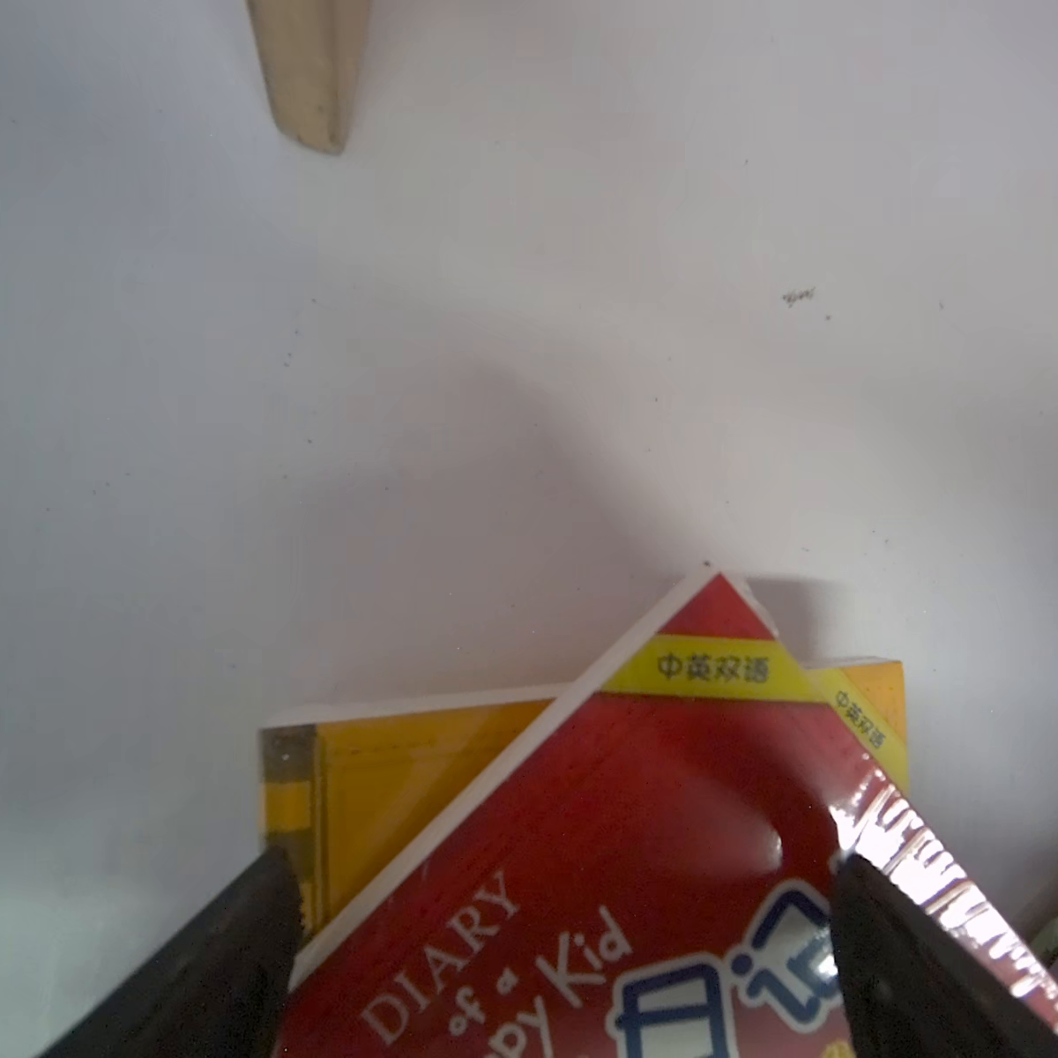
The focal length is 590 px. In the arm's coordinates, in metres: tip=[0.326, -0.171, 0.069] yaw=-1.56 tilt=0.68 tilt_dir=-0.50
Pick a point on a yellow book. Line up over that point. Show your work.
Yellow book: at (403, 779)
Spot straight below the gripper: (549, 859)
Gap right in the picture ≈ -0.023 m
Gap up in the picture ≈ 0.011 m
Picture right, in the arm's axes = (cos(yaw), sin(yaw)) = (cos(-1.56), sin(-1.56)) = (0.011, -1.000)
Picture up, in the arm's axes = (-sin(yaw), cos(yaw)) = (1.000, 0.011)
Move = gap right × picture right + gap up × picture up = -0.023 × (0.011, -1.000) + 0.011 × (1.000, 0.011) = (0.011, 0.023) m
New position = tip + move = (0.326, -0.171) + (0.011, 0.023) = (0.337, -0.148) m
Distance to move = √(0.011² + 0.023²) = 0.025 m
Lined up to begin with (within 0.02 m)? 0.025 ≥ 0.02, so no
